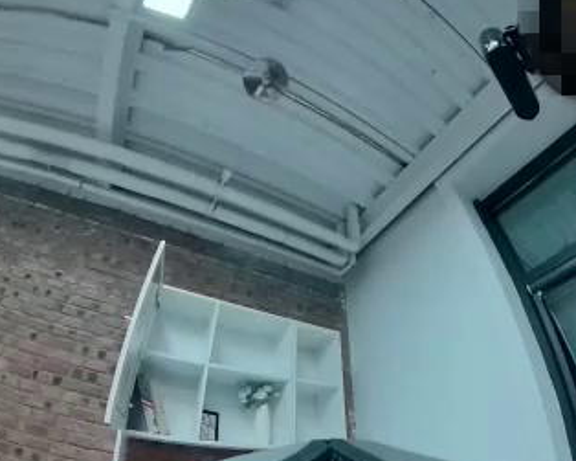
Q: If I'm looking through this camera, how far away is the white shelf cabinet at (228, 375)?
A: 44.8 in
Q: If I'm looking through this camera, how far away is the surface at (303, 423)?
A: 47.5 in
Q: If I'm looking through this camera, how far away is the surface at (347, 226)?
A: 81.4 in
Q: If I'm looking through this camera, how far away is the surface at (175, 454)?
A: 38.0 in
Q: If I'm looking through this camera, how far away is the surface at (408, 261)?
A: 66.2 in
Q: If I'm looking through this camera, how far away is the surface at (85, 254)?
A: 57.8 in
